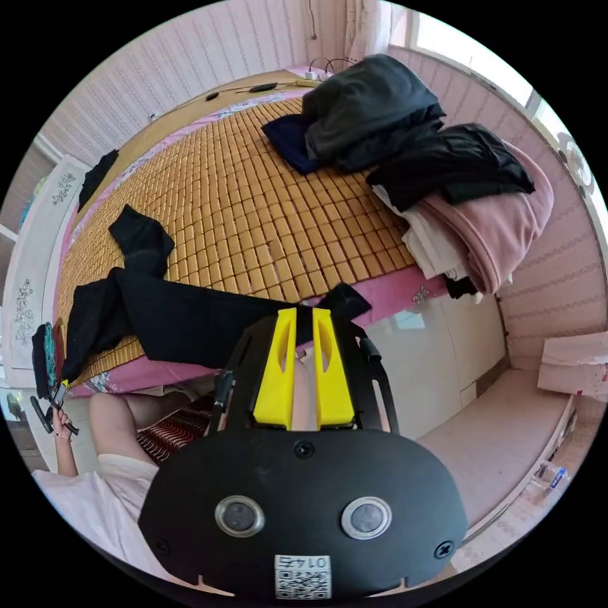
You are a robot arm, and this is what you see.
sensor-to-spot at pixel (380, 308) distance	11.7 inches.
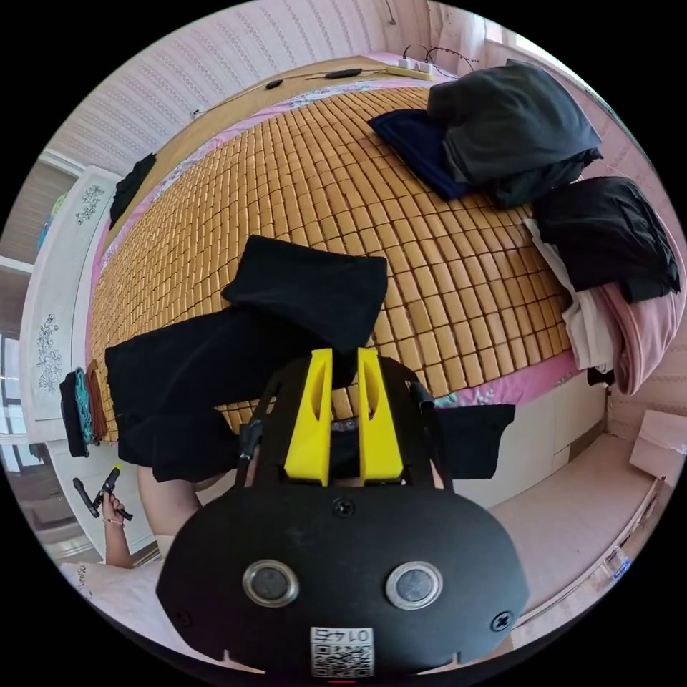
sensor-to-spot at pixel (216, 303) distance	12.0 inches.
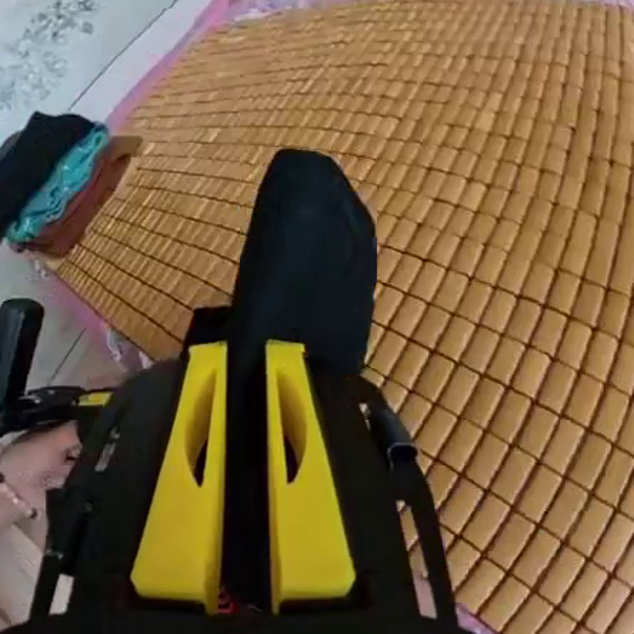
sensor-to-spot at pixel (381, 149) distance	20.0 inches.
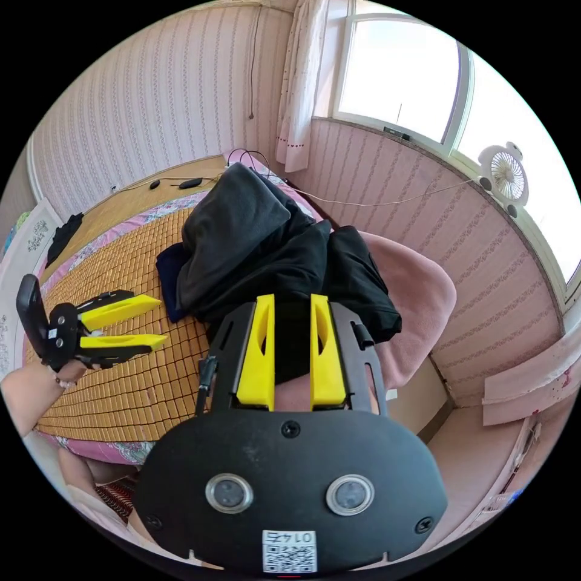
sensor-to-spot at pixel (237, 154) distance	48.9 inches.
